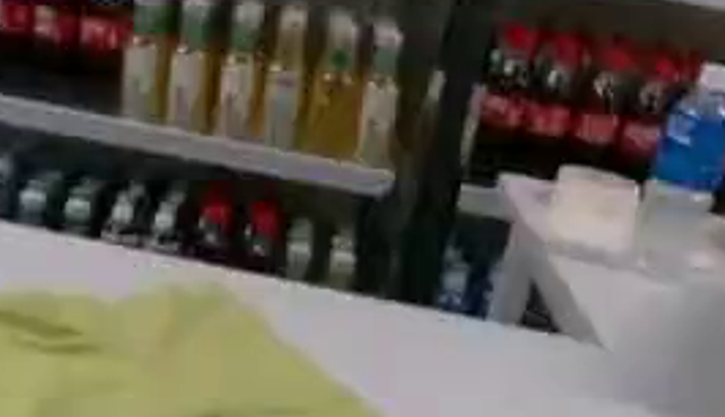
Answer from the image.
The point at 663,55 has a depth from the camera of 1.44 m.
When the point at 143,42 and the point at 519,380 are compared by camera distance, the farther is the point at 143,42.
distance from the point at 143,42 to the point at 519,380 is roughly 0.94 m
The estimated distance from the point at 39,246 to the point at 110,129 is 0.74 m.
